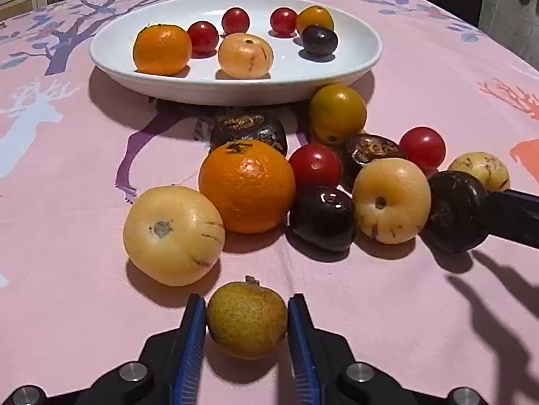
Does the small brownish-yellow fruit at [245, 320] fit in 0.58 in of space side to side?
no

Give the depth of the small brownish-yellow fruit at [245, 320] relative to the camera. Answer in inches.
4.4 in

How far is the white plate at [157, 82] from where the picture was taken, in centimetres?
20.4 cm

